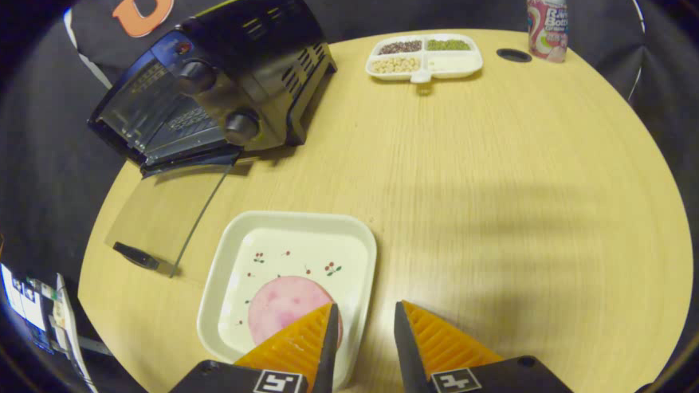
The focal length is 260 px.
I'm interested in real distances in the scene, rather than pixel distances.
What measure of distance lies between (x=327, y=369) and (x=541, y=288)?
139mm

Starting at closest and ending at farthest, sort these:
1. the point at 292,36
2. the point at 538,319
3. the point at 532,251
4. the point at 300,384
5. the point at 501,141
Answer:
the point at 300,384 → the point at 538,319 → the point at 532,251 → the point at 501,141 → the point at 292,36

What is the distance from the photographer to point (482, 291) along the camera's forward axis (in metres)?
0.133

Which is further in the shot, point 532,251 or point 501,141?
point 501,141

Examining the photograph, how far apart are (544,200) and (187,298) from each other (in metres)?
0.349

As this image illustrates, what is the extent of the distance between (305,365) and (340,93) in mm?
335

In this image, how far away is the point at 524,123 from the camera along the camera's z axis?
0.629 feet

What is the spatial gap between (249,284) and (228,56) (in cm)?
21.7

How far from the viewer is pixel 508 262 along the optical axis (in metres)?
0.137

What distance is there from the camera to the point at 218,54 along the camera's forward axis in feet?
0.504

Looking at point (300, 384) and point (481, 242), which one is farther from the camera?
point (481, 242)

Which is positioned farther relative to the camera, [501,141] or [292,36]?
[292,36]

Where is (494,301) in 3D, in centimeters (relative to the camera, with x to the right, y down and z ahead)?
(9.0, 7.4, 12.6)

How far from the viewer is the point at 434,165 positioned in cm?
20.0

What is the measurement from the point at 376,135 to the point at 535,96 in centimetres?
19.6

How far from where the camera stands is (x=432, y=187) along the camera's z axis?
19.0cm

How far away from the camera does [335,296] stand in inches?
6.36

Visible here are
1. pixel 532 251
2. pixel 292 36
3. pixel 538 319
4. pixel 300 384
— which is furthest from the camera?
pixel 292 36

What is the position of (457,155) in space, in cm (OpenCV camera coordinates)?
(9.0, -4.0, 19.8)

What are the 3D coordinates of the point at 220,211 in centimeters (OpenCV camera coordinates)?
(-15.0, 1.8, 26.7)

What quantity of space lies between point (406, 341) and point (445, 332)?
19mm

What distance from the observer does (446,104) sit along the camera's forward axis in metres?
0.238

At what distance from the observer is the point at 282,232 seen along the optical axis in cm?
20.8
